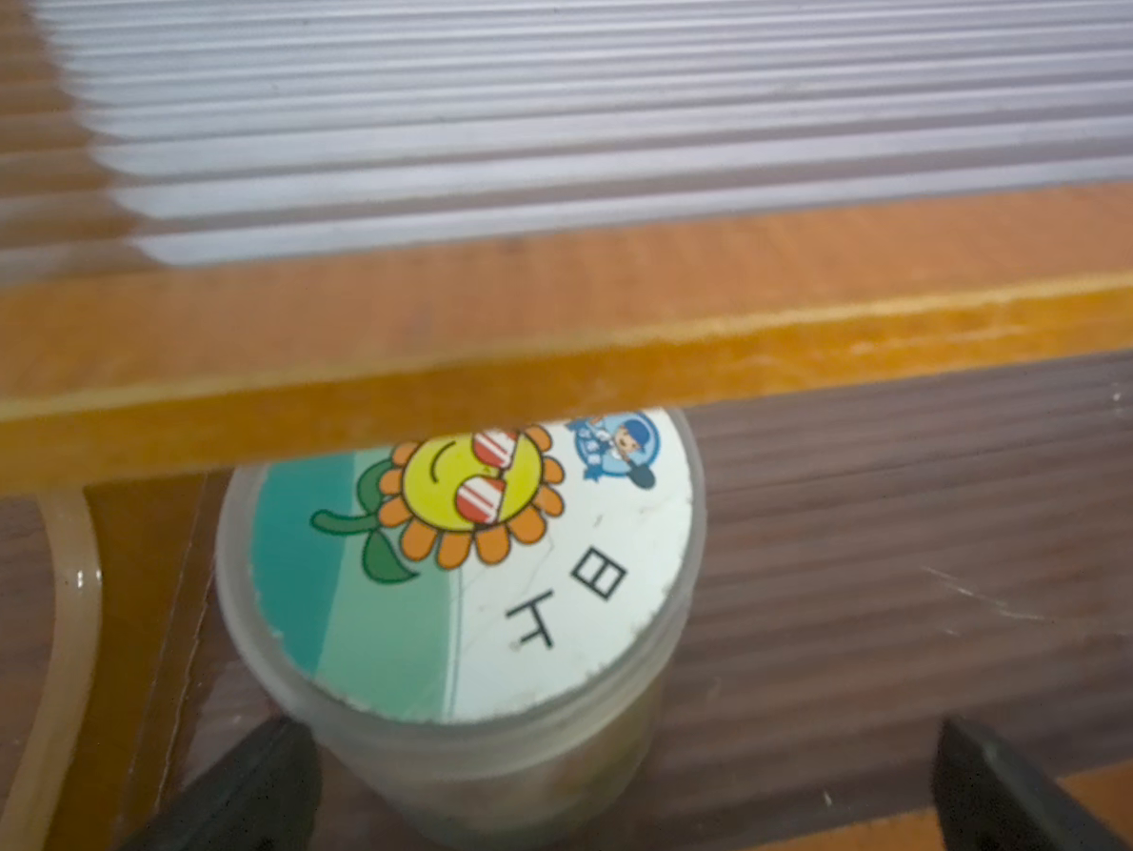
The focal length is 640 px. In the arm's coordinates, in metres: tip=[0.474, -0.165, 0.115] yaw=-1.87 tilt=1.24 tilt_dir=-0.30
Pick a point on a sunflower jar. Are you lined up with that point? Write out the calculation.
Sunflower jar: pixel (453, 586)
Spot straight below the gripper: (615, 740)
Offset right in the image ≈ -0.026 m
Offset up in the image ≈ 0.017 m
Image right, in the arm's axes = (cos(yaw), sin(yaw)) = (cos(-1.87), sin(-1.87)) = (-0.295, -0.956)
Image up, in the arm's axes = (-sin(yaw), cos(yaw)) = (0.956, -0.295)
Move = offset right × image right + offset up × image up = -0.026 × (-0.295, -0.956) + 0.017 × (0.956, -0.295) = (0.024, 0.020) m
New position = tip + move = (0.474, -0.165) + (0.024, 0.020) = (0.498, -0.145) m
Length of the move = √(0.024² + 0.020²) = 0.031 m
Lined up (within 0.02 m)? 0.031 ≥ 0.02, so no
